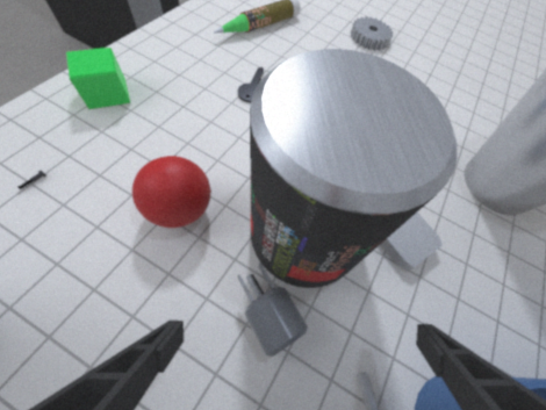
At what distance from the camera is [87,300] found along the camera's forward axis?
0.538ft

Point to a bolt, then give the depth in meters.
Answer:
(33, 179), 0.193 meters

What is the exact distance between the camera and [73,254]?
0.175m

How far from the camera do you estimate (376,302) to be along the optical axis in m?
0.171

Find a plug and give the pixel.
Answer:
(272,315)

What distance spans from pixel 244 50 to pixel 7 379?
0.931 feet

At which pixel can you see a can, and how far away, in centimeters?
(340, 160), 8.2 centimeters

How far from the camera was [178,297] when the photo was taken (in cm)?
16.7

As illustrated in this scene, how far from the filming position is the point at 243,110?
0.239 metres

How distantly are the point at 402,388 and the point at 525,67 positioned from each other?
38.3cm

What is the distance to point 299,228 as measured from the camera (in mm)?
101

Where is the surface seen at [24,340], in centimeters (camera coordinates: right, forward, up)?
(-12.2, 15.4, -6.8)

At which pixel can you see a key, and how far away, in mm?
[249,87], 248 mm

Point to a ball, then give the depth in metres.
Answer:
(171, 192), 0.153 metres

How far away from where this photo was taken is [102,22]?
54.01 inches

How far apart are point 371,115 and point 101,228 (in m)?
0.171

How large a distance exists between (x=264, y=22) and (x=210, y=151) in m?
0.165

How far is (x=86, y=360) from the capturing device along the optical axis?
15.1 centimetres

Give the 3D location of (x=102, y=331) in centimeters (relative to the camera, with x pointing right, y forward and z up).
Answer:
(-8.7, 15.7, -6.6)
